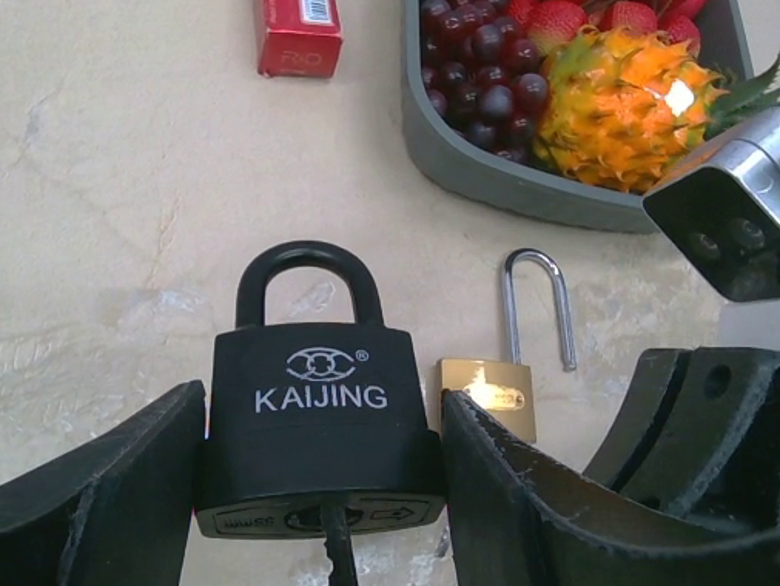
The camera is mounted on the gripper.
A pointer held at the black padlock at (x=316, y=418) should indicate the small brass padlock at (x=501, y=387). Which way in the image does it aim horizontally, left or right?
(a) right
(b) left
a
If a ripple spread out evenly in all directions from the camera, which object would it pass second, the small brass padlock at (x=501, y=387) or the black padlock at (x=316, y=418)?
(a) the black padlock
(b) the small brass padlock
b
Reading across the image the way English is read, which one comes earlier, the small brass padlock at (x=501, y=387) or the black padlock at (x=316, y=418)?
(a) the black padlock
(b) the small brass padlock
a
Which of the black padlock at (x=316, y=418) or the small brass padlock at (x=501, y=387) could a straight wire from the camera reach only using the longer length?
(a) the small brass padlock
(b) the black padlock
a
